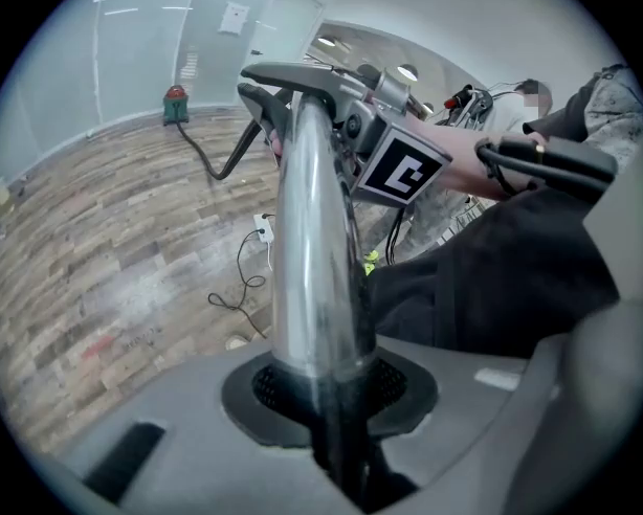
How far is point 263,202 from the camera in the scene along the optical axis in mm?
1161

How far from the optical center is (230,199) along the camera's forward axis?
3.417 ft

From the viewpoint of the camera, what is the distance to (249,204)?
3.592 feet

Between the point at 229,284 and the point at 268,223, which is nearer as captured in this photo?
the point at 229,284

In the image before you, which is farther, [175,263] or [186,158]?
[186,158]

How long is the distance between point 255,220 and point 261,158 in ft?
2.886

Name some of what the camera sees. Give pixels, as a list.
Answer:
- wand (310, 252)
- hose (207, 159)

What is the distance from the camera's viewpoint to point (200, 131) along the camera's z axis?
126.9 centimetres

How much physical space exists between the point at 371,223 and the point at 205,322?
1683mm

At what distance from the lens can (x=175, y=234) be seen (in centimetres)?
74.4

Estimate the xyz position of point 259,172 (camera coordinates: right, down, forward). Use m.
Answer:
(-0.581, -0.797, 1.314)

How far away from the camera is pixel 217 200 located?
0.984 metres

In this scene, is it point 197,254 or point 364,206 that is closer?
point 197,254

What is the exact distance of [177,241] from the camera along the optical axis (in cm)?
73.7

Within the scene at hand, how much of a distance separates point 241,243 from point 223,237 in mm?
120

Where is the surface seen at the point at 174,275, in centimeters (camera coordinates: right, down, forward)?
(-77.7, 9.9, 65.6)

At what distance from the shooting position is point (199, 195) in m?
0.936

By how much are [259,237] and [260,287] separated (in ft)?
1.131
